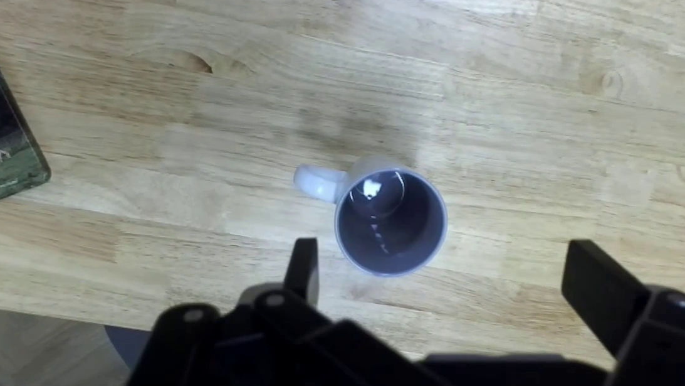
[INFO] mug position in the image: (392,223)
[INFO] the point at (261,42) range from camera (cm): 43.1
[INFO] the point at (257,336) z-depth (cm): 11.2
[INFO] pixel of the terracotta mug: not in view
